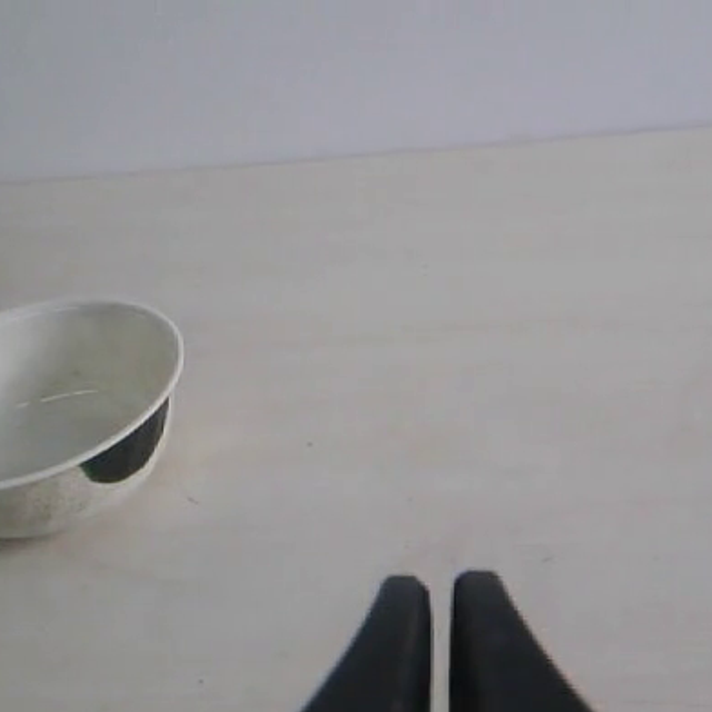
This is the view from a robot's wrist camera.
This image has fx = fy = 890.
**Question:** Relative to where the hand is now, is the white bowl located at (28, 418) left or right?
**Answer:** Left

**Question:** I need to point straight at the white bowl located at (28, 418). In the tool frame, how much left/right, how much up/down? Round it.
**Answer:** Left 7 inches, down 3 inches

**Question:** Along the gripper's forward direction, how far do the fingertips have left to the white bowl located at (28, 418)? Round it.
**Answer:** 11 inches

